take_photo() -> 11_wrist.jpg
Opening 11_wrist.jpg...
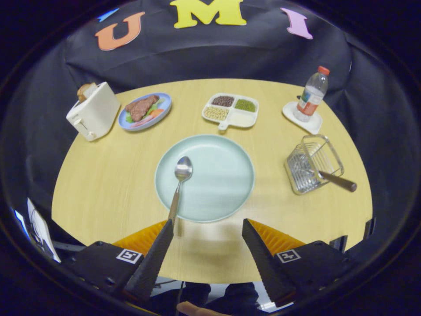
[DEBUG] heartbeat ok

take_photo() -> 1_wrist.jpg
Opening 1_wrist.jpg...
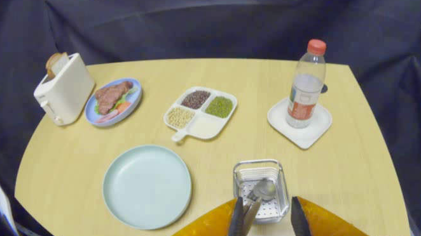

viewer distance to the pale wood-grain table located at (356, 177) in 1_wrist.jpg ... 31 cm
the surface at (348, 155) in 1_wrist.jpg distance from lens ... 36 cm
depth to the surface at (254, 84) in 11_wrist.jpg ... 53 cm
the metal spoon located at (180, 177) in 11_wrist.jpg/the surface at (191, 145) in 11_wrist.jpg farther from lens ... The surface at (191, 145) in 11_wrist.jpg
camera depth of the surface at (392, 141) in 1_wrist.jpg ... 68 cm
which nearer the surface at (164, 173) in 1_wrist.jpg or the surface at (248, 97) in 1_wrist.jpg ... The surface at (164, 173) in 1_wrist.jpg
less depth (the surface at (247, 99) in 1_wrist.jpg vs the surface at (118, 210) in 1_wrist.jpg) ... The surface at (118, 210) in 1_wrist.jpg
